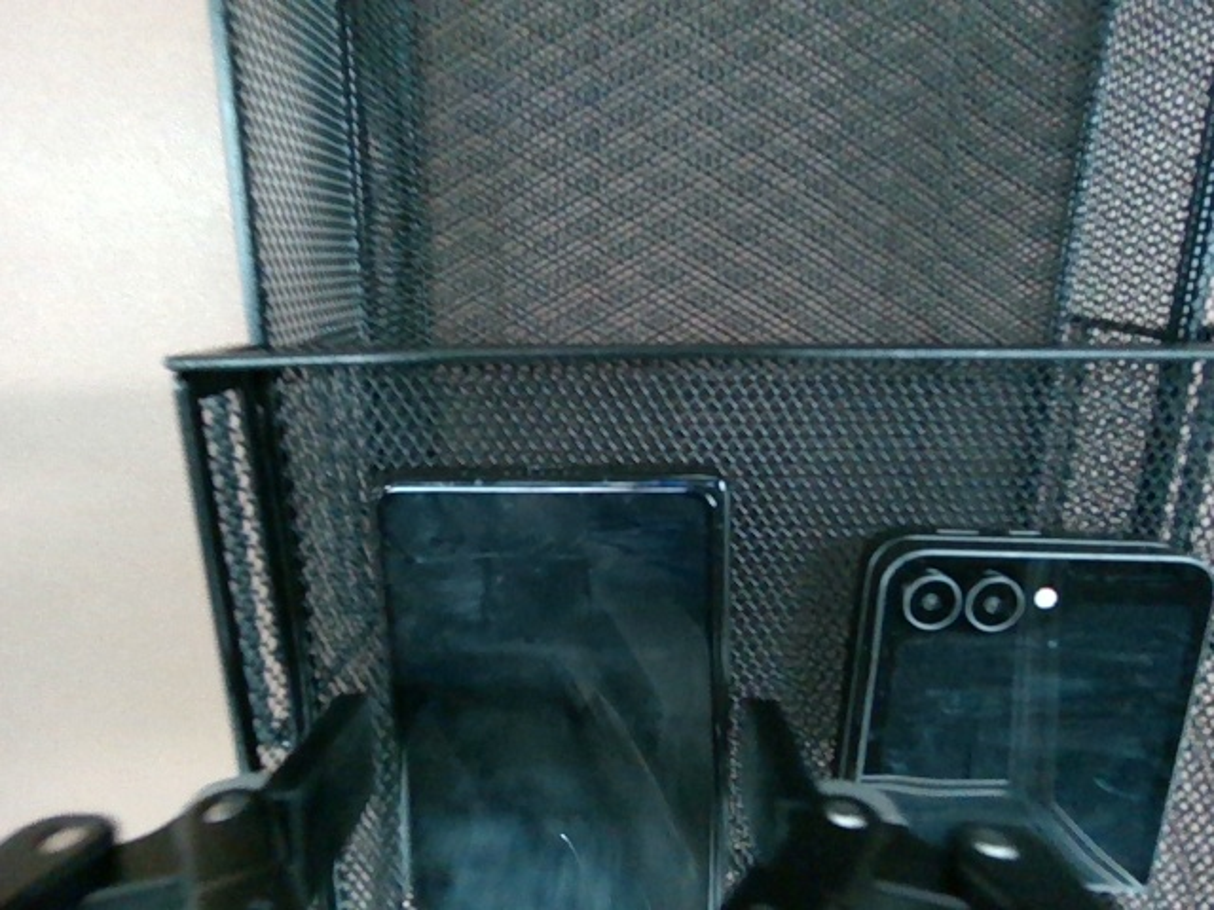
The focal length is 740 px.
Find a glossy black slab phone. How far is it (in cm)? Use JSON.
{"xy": [554, 605], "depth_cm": 15.2}
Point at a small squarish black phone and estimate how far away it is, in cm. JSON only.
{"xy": [1027, 662], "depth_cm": 15.5}
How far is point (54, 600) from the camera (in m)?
0.295
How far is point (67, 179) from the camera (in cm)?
25.7
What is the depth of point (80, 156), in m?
0.255
